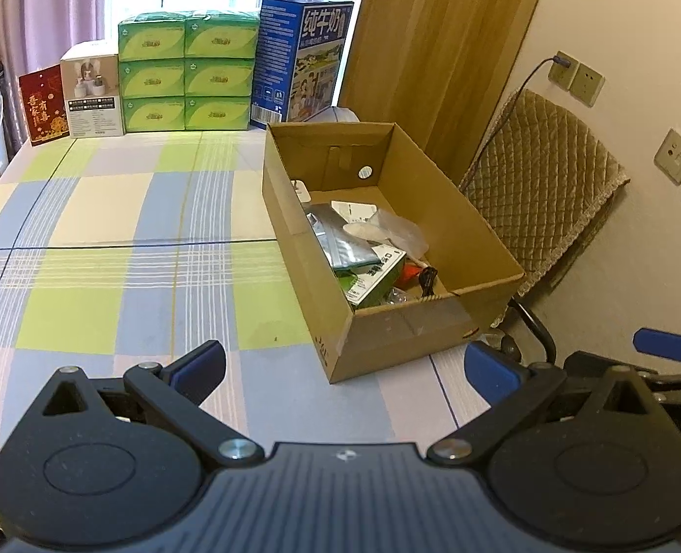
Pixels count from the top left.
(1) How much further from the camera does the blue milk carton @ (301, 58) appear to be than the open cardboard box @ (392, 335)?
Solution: About 261 millimetres.
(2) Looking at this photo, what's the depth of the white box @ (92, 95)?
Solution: About 530 millimetres.
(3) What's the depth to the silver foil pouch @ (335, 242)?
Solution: About 423 millimetres.
